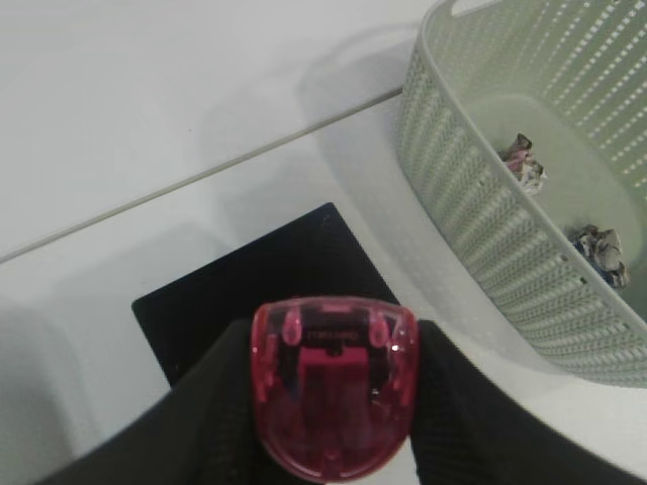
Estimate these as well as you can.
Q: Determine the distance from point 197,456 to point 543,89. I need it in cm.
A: Around 34.1 centimetres, point to point.
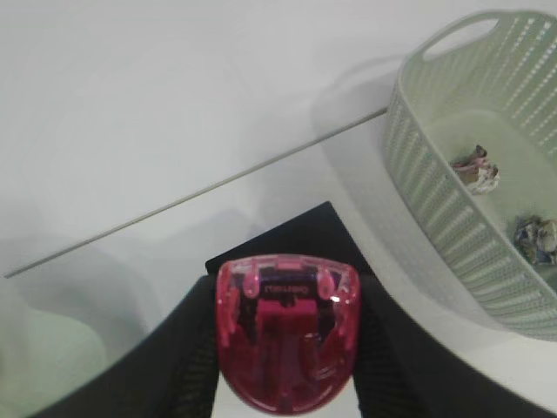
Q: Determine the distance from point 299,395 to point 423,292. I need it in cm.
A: Around 23.5 centimetres, point to point.
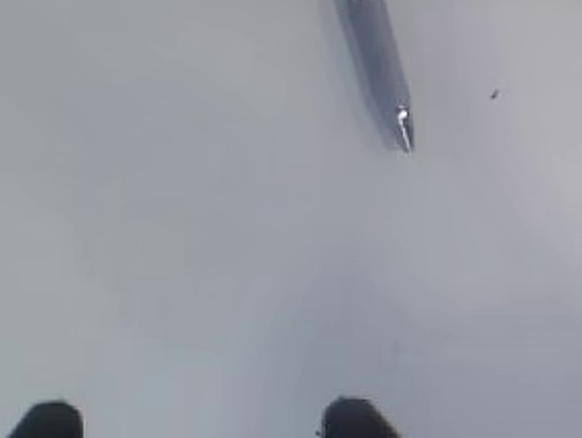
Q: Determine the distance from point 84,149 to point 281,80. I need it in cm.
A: Around 7.1 centimetres, point to point.
